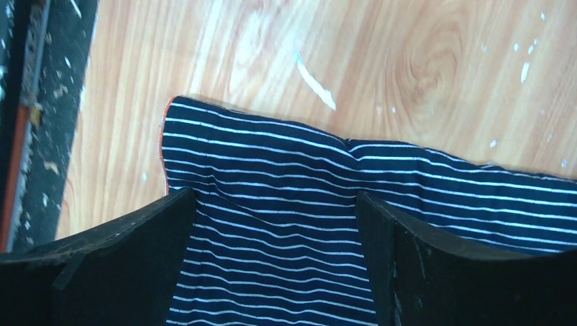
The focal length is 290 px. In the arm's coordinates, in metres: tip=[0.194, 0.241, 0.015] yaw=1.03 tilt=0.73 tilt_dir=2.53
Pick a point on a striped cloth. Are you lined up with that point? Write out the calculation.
Striped cloth: pixel (273, 272)
Spot straight below the gripper: (273, 196)
Error right in the picture ≈ -0.001 m
Error up in the picture ≈ -0.041 m
Picture right, in the arm's axes = (cos(yaw), sin(yaw)) = (cos(1.03), sin(1.03)) = (0.515, 0.857)
Picture up, in the arm's axes = (-sin(yaw), cos(yaw)) = (-0.857, 0.515)
Move = error right · picture right + error up · picture up = -0.001 · (0.515, 0.857) + (-0.041) · (-0.857, 0.515) = (0.035, -0.022) m
Target = tip + move = (0.194, 0.241) + (0.035, -0.022) = (0.229, 0.219) m
Distance to move = √(0.035² + (-0.022)²) = 0.041 m
Lined up (within 0.02 m)? 0.041 ≥ 0.02, so no
